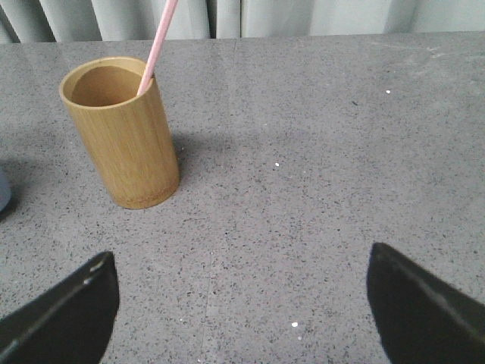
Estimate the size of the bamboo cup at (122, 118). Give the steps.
True span: about 14.8 cm
Edges: (94, 60), (162, 201)
Span in the image = sqrt((162 - 94)^2 + (201 - 60)^2) = 157 px
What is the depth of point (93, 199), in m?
0.397
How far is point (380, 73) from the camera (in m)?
0.538
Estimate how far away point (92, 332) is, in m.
0.095
